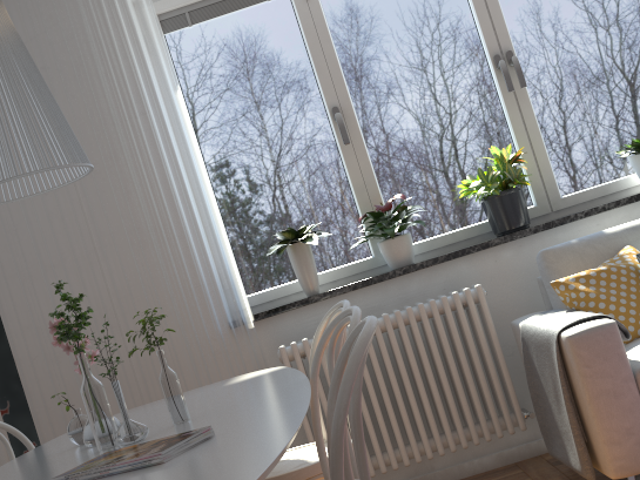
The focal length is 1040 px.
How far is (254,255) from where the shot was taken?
474cm

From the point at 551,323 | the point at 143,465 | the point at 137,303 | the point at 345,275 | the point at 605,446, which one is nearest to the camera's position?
the point at 143,465

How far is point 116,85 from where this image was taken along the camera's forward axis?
4.42m

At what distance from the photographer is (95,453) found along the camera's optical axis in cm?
241

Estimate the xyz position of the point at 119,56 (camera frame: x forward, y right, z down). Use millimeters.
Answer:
(4437, -858, -781)

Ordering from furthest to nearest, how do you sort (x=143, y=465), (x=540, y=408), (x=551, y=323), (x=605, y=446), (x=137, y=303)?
(x=137, y=303) → (x=540, y=408) → (x=551, y=323) → (x=605, y=446) → (x=143, y=465)

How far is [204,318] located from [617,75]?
214cm

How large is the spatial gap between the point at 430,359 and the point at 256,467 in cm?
300

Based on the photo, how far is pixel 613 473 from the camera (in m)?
3.34

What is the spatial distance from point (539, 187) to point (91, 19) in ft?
6.88

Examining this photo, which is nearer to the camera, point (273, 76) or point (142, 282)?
point (142, 282)

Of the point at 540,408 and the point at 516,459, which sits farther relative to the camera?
the point at 516,459

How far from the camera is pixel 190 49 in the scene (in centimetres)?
476

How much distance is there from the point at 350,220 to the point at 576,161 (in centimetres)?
104

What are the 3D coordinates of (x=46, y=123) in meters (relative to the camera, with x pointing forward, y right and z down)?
(2.06, -0.55, -0.23)

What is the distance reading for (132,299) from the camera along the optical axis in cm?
441

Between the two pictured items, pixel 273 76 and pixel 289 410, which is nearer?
pixel 289 410

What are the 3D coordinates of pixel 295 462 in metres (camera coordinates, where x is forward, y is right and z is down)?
(3.02, -0.07, 0.65)

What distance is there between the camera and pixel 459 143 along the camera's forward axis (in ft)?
15.6

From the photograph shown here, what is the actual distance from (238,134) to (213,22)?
1.71 ft

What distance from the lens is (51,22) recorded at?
4.41 metres

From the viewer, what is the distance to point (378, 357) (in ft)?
14.7

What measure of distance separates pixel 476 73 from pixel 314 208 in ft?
3.11
